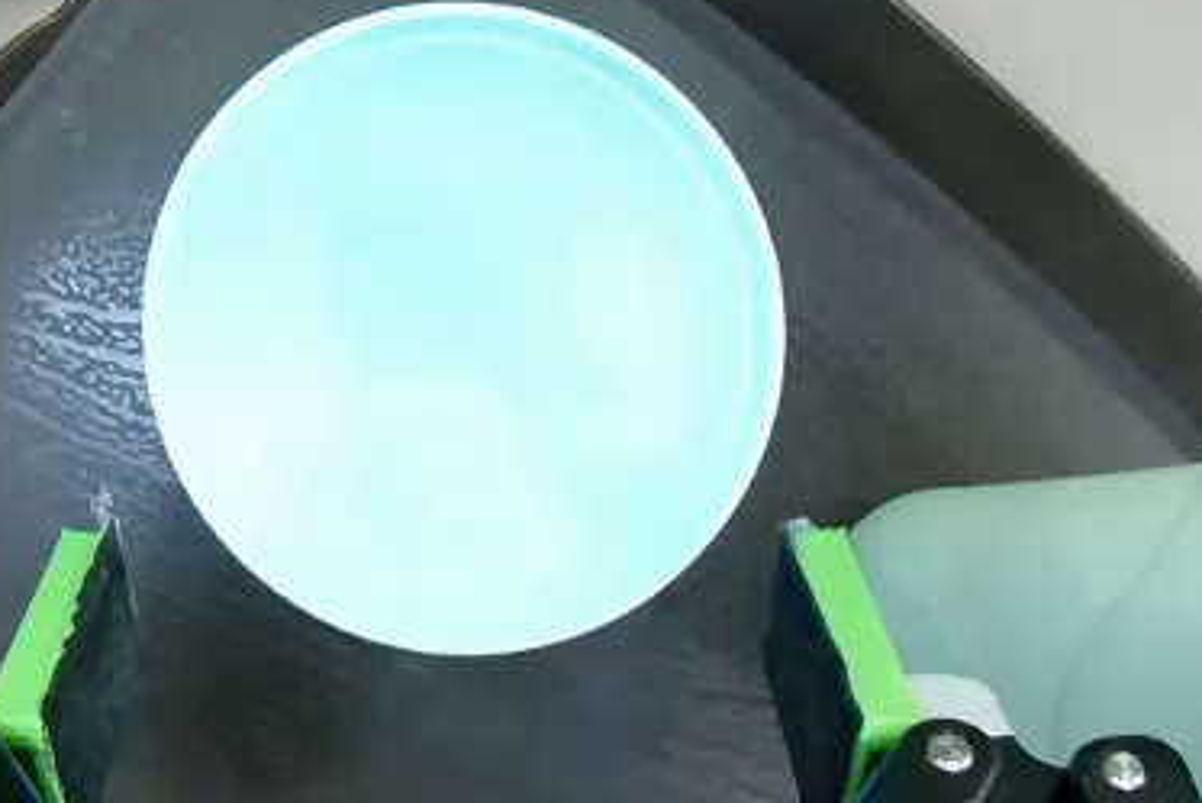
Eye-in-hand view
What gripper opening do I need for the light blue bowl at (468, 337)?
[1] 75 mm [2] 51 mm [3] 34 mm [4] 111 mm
[4] 111 mm
